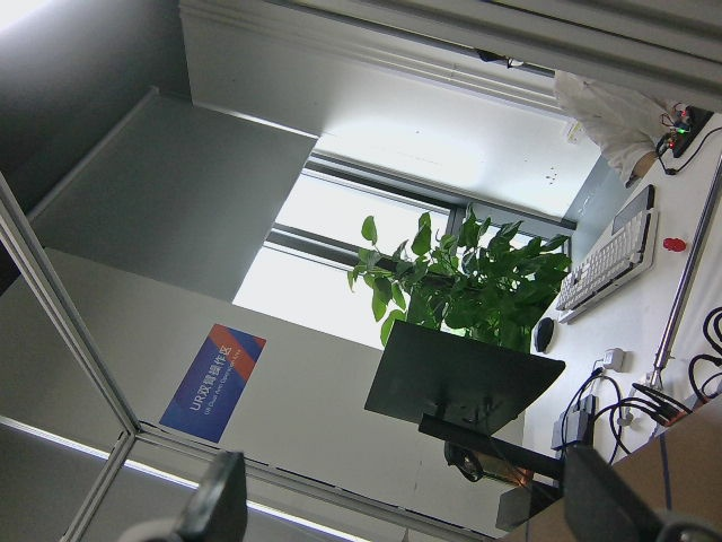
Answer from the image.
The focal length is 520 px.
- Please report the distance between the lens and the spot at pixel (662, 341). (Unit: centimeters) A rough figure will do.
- Approximately 83 cm.
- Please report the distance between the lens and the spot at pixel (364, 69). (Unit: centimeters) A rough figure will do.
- Approximately 357 cm.
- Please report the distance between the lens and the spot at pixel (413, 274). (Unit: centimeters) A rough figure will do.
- Approximately 308 cm.
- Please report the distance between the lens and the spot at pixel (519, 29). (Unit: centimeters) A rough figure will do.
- Approximately 33 cm.
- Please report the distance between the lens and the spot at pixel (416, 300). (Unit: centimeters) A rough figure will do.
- Approximately 301 cm.
